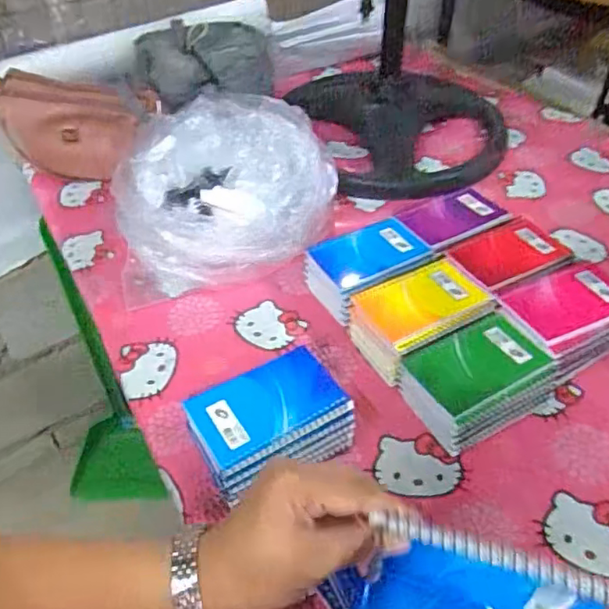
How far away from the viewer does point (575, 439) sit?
0.567 metres

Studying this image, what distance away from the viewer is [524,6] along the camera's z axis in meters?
1.138

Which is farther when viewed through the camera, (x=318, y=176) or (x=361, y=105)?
(x=361, y=105)

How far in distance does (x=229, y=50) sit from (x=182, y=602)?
770 mm

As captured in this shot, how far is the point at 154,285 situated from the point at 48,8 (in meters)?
0.589

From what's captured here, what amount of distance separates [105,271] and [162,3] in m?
0.556

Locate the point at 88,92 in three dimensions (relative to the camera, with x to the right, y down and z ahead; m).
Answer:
(-0.297, -0.292, 0.800)

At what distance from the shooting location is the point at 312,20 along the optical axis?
105.1 centimetres

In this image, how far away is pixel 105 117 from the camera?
0.806 metres

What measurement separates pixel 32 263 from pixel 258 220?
0.555 meters

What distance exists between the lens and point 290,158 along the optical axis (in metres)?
0.735

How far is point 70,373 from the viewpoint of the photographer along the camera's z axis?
1.197 m

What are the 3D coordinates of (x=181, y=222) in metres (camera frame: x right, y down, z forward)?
(-0.145, -0.097, 0.685)

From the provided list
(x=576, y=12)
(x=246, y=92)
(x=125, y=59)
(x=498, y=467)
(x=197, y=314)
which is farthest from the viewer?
(x=576, y=12)

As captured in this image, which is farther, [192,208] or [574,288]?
[192,208]

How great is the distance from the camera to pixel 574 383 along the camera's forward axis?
61.1cm

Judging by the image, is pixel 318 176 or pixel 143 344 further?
pixel 318 176

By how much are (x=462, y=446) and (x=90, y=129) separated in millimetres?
648

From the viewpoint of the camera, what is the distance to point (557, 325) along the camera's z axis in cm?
61.4

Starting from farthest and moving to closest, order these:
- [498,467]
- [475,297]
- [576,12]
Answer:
1. [576,12]
2. [475,297]
3. [498,467]

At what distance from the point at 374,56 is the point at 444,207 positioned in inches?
21.82

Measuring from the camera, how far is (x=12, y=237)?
1009 mm

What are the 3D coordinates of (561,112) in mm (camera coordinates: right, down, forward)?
(455, -340, 1027)
